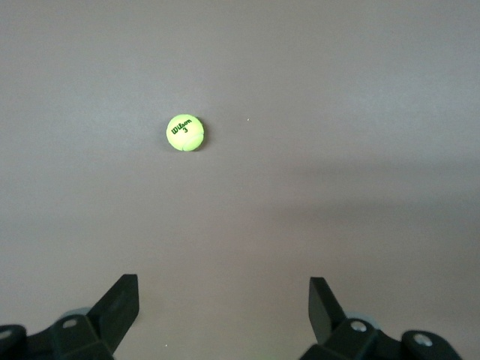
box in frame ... NO.
